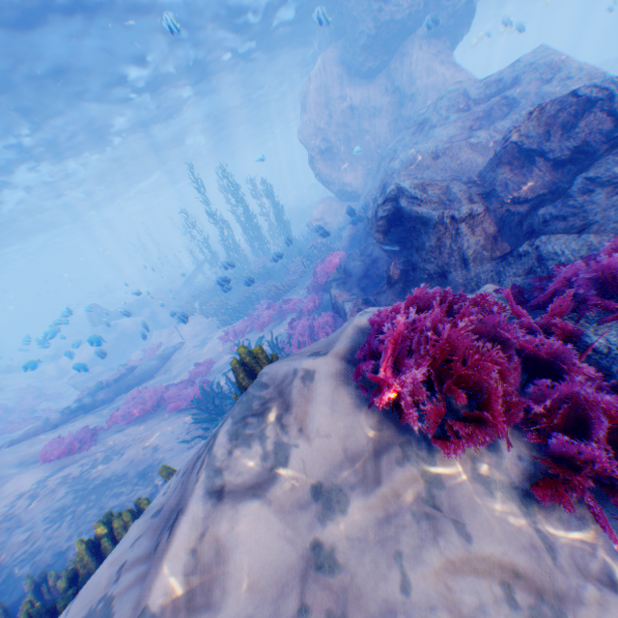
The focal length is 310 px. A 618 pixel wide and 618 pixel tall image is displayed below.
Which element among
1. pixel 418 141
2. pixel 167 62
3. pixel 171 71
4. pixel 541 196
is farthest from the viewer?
pixel 171 71

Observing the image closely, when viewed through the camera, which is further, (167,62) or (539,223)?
(167,62)

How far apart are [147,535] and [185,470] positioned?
536mm

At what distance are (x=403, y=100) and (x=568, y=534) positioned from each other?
62.6 feet

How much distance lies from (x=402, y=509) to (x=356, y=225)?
43.7 ft

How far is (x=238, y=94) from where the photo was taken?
79.0 ft

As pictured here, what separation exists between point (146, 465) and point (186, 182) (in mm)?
50934

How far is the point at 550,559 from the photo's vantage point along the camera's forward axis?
1986 mm

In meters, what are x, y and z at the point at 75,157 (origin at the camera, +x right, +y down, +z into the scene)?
(-16.10, -10.43, 21.33)

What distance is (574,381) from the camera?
211 cm

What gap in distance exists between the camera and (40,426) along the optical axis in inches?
447

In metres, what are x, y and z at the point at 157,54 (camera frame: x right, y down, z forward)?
(-7.14, -12.03, 14.61)

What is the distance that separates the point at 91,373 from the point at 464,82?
23054 mm

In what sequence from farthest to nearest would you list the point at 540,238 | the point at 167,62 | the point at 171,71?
the point at 171,71 > the point at 167,62 > the point at 540,238

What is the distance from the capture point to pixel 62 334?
15180 millimetres

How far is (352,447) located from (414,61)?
19.4m

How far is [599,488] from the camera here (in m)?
2.03

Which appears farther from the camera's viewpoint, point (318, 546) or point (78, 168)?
point (78, 168)

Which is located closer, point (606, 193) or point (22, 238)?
point (606, 193)

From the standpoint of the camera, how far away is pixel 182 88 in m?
18.9

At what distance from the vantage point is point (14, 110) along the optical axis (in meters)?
13.7

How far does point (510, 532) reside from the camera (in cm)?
205

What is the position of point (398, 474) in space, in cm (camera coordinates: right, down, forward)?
(64, 118, 221)
